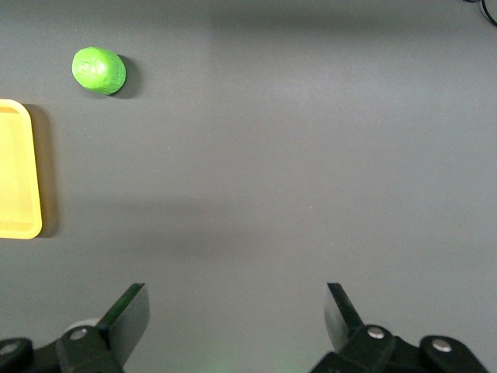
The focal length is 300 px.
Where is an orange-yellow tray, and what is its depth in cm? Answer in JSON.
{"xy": [19, 194], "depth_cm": 58.8}
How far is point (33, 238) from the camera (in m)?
0.610
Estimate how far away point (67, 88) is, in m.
0.543
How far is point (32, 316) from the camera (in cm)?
65.1
